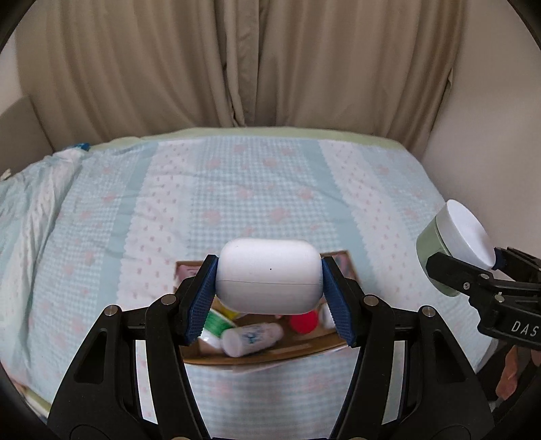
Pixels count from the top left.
The estimated depth of the open cardboard box at (264,354) from the camera is 26.0 cm.
The white earbud case at (269,274) is at a depth of 9.2 cm.
Looking through the camera, the white bottle at (252,338) is about 26.8 cm away.
Of the spot at pixel (291,46) and the spot at pixel (340,123), the one with the larger depth is the spot at pixel (340,123).
The z-distance from the camera to the spot at pixel (179,319) is 6.2 cm.
The photo places the spot at pixel (417,321) at a depth of 5.5 cm.
The distance from the camera to the spot at pixel (409,114) is 78.2 cm.
Along the camera's viewing axis, the spot at pixel (221,365) is 23.0 cm out.
